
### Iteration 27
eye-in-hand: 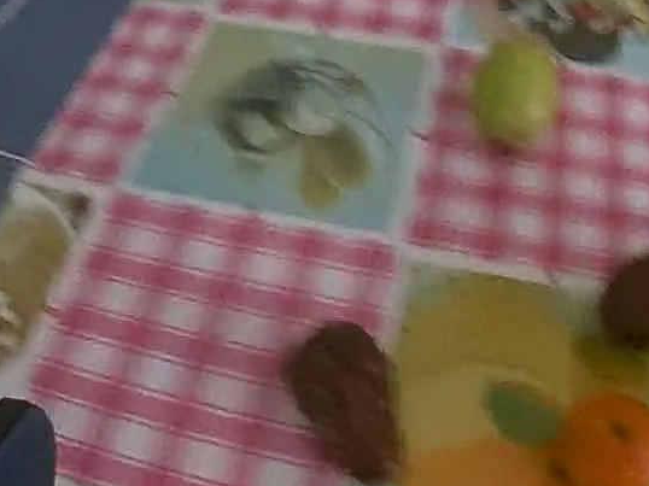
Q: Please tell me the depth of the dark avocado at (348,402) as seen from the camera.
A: about 22.3cm

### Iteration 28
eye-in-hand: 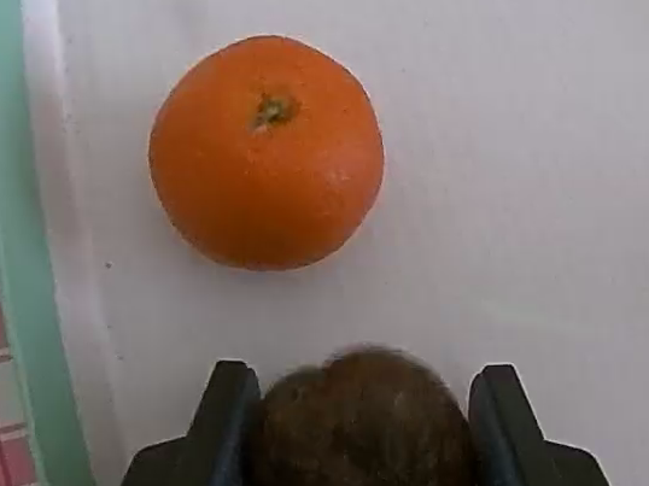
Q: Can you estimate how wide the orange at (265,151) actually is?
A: about 3.7cm

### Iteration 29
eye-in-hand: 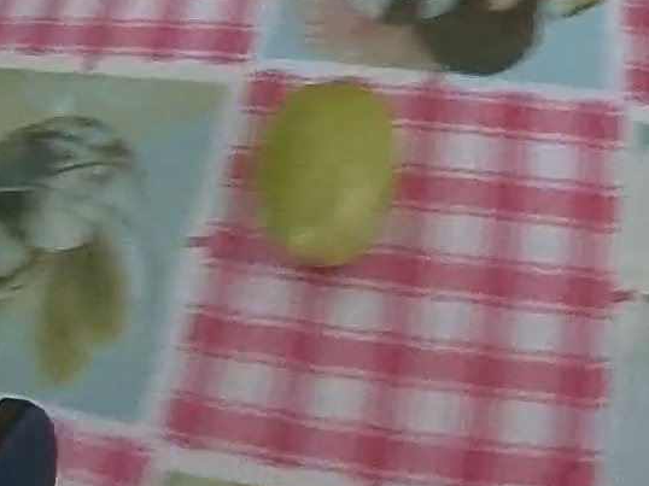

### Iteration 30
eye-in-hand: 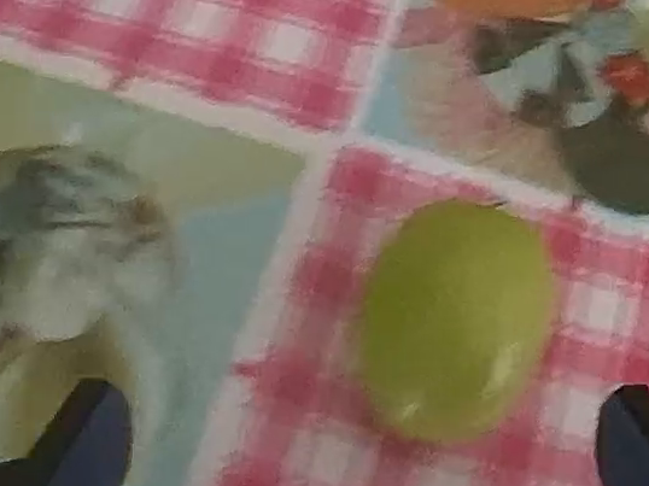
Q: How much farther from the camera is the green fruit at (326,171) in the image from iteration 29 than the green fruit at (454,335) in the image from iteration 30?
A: 5.6cm
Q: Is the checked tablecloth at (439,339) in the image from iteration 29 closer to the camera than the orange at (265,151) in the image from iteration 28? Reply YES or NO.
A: NO
